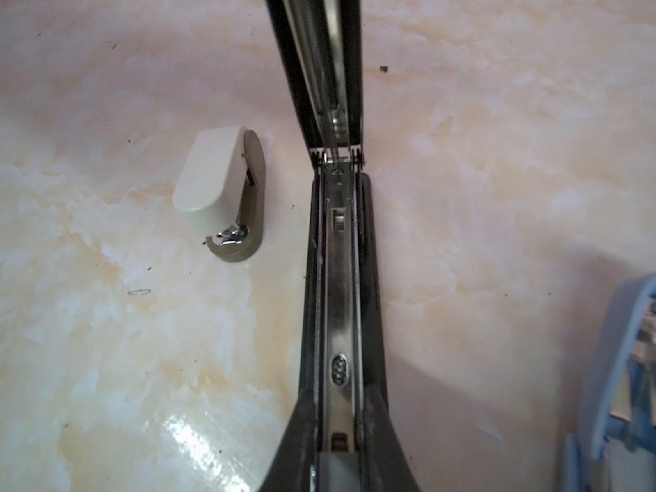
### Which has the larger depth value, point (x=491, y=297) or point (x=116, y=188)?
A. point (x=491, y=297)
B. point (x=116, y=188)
B. point (x=116, y=188)

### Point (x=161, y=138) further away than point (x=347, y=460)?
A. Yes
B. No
A. Yes

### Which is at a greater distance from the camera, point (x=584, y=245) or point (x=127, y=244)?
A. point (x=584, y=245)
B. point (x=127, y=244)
B. point (x=127, y=244)

